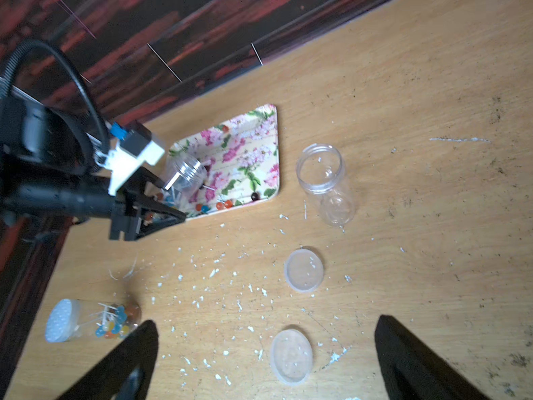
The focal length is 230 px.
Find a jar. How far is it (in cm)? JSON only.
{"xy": [332, 183], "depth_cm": 23.7}
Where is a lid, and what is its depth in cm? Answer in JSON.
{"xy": [291, 351], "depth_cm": 29.1}
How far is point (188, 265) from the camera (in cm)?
42.3
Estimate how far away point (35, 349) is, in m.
0.52
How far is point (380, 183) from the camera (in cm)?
32.5
